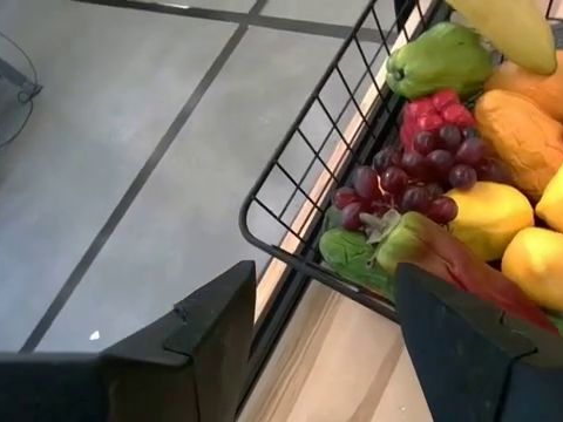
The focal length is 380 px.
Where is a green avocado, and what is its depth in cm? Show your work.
Location: (440, 62)
Edges: (387, 60), (492, 60)
Apparent size = 492 - 387 = 105 px
Real size ≈ 9.0 cm
Distance = focal length × real size / apparent size = 380 × 9.0 / 105 = 32.6 cm
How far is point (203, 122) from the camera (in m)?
1.737
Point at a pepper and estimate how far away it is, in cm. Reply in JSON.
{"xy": [414, 240], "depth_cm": 20.1}
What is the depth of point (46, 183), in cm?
197.1
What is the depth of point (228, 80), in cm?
179.1
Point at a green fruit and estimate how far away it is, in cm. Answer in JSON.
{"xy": [346, 251], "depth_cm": 25.4}
